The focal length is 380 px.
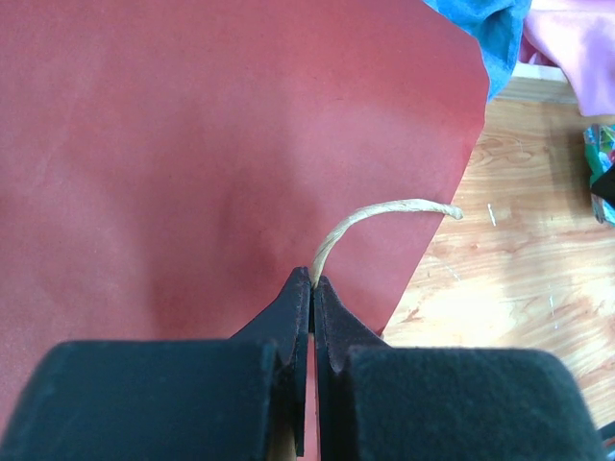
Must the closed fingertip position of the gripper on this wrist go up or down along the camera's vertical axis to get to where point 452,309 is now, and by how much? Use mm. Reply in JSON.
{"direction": "down", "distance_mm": 62}

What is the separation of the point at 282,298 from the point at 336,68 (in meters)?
0.11

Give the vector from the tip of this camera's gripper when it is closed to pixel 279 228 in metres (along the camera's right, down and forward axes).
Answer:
(-0.013, -0.021, 0.001)

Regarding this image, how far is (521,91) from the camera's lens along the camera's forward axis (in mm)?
434

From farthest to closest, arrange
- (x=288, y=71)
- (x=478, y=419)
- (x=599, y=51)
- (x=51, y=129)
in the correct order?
1. (x=599, y=51)
2. (x=288, y=71)
3. (x=51, y=129)
4. (x=478, y=419)

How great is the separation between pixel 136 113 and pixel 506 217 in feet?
1.38

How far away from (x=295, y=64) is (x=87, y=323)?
12.9 cm

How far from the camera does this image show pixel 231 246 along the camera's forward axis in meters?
0.14

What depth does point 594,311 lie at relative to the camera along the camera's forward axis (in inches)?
19.61

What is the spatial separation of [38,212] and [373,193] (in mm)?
127

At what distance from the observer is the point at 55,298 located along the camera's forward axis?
13.1 cm

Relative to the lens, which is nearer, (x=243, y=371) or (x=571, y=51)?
(x=243, y=371)

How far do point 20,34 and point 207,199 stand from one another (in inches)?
3.33

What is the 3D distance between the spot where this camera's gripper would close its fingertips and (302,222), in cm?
2.4

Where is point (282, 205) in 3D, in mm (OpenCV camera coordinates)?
(-13, -12, 151)

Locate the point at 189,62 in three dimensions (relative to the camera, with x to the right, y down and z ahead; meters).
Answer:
(-0.048, -0.066, 0.144)

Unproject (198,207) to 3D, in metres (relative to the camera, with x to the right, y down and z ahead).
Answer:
(-0.044, -0.010, 0.142)

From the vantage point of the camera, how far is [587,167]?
51.4cm

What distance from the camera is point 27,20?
0.428ft

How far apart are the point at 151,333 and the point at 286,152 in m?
0.09

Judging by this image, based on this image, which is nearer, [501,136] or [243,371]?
[243,371]

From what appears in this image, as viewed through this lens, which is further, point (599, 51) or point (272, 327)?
point (599, 51)

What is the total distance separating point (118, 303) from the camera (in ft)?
0.46

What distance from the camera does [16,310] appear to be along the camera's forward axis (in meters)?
0.13

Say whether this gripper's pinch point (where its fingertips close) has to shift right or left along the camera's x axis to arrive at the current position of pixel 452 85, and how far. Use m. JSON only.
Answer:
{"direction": "right", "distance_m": 0.066}

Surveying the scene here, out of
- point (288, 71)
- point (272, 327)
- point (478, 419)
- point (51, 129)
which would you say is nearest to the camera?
point (478, 419)

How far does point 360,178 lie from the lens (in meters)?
0.16
